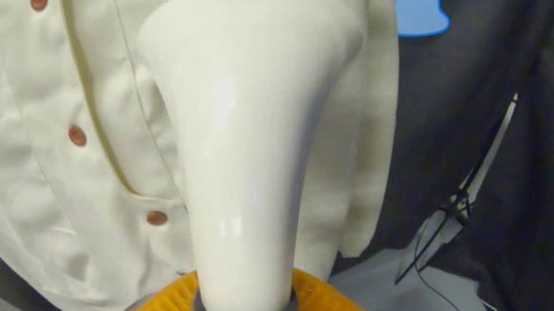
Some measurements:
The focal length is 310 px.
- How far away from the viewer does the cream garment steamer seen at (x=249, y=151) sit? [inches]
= 3.6
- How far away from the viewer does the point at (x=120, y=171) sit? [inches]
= 7.4
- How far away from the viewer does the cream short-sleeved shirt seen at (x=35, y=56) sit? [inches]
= 5.4
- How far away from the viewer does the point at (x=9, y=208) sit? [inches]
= 8.0
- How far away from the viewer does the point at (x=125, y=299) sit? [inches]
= 10.6
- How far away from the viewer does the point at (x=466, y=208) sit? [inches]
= 41.1
